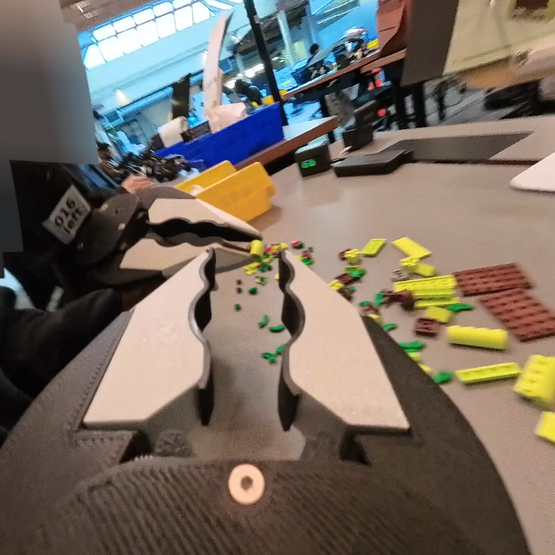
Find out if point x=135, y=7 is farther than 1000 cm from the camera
No.
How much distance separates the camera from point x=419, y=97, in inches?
90.4 in.
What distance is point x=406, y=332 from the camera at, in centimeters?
26.0 cm.
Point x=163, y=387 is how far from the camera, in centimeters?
6.7 cm.
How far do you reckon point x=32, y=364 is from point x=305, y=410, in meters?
0.381 m.
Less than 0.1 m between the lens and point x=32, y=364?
No.
